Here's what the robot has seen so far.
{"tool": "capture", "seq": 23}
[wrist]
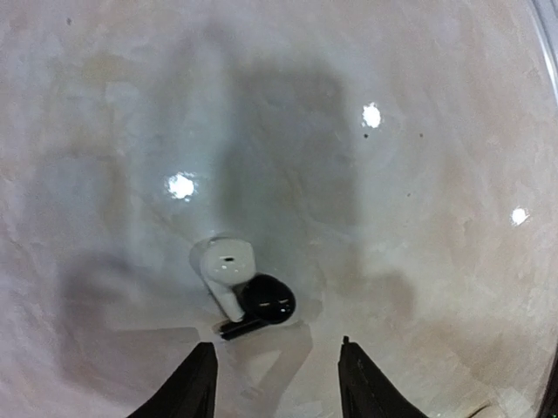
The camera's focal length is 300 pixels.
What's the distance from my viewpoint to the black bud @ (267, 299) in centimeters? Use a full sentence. The black bud @ (267, 299) has a depth from the camera of 9.5 cm.
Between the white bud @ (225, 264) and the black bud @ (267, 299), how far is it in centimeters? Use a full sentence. The straight-line distance between the black bud @ (267, 299) and the white bud @ (225, 264) is 1.8 cm.
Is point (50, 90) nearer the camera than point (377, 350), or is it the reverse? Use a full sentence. From the camera's viewpoint, the closer of point (50, 90) and point (377, 350) is point (50, 90).
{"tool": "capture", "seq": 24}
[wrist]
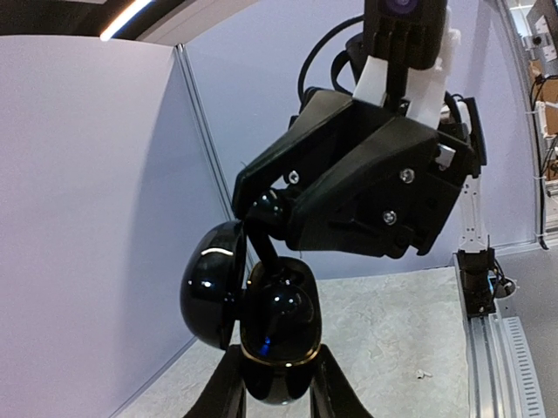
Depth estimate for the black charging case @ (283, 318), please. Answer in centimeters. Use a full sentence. The black charging case @ (283, 318) has a depth from the camera of 6.9 cm.
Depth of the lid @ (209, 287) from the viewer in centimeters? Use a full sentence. Relative to the camera, the lid @ (209, 287) sits at a depth of 7.1 cm.
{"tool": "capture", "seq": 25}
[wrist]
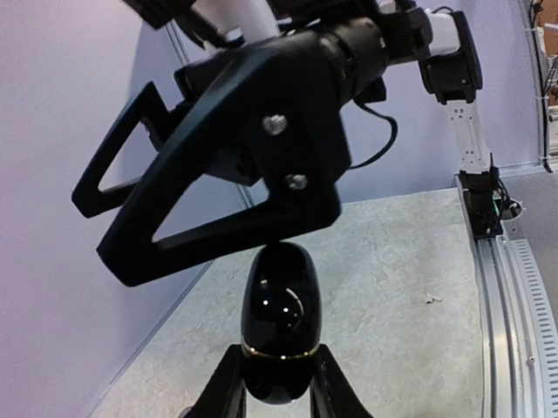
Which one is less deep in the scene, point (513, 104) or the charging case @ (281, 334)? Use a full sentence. Of point (513, 104) and the charging case @ (281, 334), the camera is closer to the charging case @ (281, 334).
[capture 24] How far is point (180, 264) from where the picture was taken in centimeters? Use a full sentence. In camera coordinates, point (180, 264) has a depth of 84.7 cm.
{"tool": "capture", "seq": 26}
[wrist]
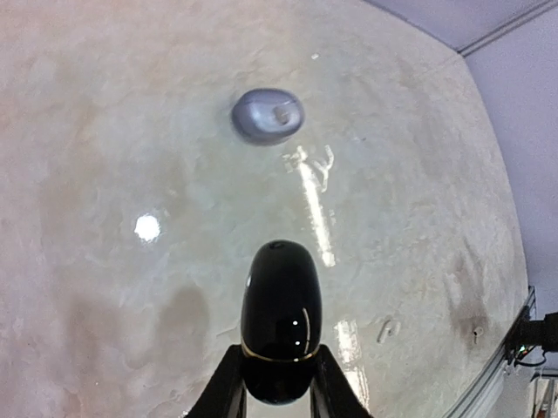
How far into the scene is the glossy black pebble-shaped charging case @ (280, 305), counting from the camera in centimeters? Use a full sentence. Along the camera's viewing axis, the glossy black pebble-shaped charging case @ (280, 305) is 8.2 cm out.
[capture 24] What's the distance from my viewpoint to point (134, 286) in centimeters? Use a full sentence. Point (134, 286) has a depth from the camera of 69.4 cm.
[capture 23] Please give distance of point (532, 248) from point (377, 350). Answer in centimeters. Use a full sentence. Point (532, 248) and point (377, 350) are 10.9 cm apart.
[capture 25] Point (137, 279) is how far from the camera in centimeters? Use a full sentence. Point (137, 279) lies at roughly 7.9 cm from the camera.
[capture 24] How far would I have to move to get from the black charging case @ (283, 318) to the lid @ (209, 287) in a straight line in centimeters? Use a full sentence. Between the black charging case @ (283, 318) and the lid @ (209, 287), the distance is 2.0 cm.
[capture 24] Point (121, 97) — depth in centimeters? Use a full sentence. The distance between the lens and point (121, 97) is 73.7 cm.
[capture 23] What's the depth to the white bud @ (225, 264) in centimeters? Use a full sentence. Seen from the camera, the white bud @ (225, 264) lies at a depth of 9.3 cm.
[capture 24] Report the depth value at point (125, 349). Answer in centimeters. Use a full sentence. In camera coordinates, point (125, 349) has a depth of 62.1 cm.
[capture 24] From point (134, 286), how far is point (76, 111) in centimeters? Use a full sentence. Taking depth into account, point (134, 286) and point (76, 111) are 47.7 cm apart.
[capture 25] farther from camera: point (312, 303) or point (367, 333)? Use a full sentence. As for point (312, 303) and point (367, 333), the farther away is point (367, 333).
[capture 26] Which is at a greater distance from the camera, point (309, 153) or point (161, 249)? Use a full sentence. Given point (309, 153) and point (161, 249), the farther one from the lens is point (309, 153).
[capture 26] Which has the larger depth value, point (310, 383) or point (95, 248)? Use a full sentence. Of the pair point (310, 383) and point (95, 248), the one farther out is point (95, 248).
